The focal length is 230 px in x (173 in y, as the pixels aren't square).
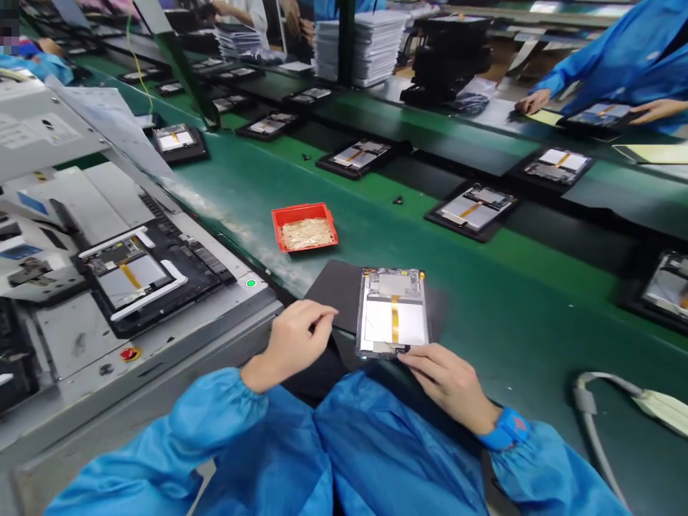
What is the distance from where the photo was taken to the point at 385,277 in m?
0.447

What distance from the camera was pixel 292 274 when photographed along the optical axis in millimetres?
484

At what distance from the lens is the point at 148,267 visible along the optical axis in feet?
1.460

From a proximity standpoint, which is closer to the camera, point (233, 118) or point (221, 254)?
point (221, 254)

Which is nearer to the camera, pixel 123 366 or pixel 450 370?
pixel 450 370

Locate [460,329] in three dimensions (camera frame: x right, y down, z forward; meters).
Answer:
(0.200, 0.163, 0.410)

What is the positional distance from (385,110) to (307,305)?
116.5 centimetres

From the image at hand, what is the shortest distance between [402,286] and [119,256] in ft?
1.984

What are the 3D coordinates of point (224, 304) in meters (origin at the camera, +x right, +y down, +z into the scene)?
(-0.266, 0.137, 0.487)

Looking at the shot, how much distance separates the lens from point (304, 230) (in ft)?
1.733

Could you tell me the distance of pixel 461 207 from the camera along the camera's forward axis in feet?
1.919

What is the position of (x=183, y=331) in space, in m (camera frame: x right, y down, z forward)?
(-0.337, 0.205, 0.452)

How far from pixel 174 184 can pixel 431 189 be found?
0.659 metres

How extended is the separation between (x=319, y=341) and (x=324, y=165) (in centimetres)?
64.1

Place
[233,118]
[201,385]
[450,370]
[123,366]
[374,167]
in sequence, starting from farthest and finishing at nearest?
[233,118] → [374,167] → [123,366] → [450,370] → [201,385]

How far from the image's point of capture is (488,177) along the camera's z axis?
0.674 metres

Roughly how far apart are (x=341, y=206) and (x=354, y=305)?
341 mm

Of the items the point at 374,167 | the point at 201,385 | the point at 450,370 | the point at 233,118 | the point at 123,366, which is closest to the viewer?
the point at 201,385

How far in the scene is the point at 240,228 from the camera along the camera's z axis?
21.94 inches

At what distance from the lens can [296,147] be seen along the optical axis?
0.750 metres

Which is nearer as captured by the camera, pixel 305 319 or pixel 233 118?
pixel 305 319

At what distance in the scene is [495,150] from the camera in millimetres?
962

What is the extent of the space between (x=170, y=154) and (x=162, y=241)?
1.535 feet
